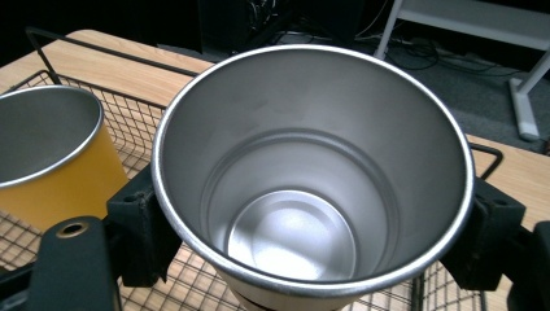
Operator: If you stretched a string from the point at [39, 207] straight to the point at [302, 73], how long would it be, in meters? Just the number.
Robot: 0.169
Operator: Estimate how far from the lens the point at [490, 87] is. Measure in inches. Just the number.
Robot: 59.8
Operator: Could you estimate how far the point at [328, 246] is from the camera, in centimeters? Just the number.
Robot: 11.0
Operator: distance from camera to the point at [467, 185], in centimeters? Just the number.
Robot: 6.2
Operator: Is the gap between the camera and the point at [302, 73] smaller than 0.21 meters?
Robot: Yep
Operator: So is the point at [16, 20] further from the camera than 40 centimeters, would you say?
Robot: Yep
